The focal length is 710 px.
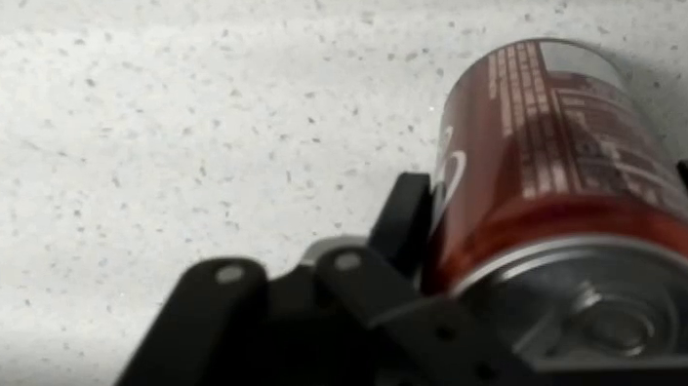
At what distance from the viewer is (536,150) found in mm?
137

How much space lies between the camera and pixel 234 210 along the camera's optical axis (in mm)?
256

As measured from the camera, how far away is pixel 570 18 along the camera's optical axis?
189 mm

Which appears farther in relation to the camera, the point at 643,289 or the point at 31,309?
the point at 31,309

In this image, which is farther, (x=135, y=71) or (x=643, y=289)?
(x=135, y=71)

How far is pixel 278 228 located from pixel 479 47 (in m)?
0.099

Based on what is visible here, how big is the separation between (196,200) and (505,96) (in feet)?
0.428

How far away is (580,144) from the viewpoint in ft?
0.442

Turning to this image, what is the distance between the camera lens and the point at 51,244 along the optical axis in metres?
0.285

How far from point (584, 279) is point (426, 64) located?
0.106 m

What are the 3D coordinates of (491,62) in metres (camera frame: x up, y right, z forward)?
(0.035, 0.040, 0.189)

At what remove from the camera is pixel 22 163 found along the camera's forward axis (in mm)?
265

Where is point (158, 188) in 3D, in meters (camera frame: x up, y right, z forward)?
(0.002, -0.064, 0.258)

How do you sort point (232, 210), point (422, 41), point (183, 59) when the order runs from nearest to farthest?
point (422, 41), point (183, 59), point (232, 210)

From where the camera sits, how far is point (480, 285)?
0.121 m

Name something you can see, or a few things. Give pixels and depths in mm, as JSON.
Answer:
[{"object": "red can", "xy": [569, 143], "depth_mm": 136}]

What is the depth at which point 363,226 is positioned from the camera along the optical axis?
24.7 cm

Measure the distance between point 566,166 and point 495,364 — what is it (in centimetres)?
5.5
